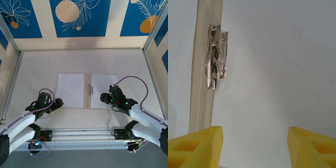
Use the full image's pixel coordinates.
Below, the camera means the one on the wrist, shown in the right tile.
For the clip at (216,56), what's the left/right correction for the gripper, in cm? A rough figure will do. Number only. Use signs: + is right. -6
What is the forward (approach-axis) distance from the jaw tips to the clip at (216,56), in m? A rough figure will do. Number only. 0.13
